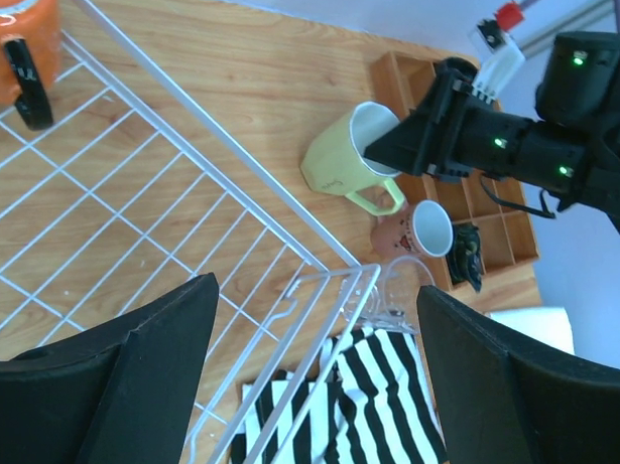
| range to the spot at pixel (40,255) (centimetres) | 32.5 |
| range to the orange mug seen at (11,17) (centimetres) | 23.2 |
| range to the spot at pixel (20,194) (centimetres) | 32.6 |
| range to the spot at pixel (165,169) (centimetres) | 39.6 |
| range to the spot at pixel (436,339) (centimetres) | 12.3 |
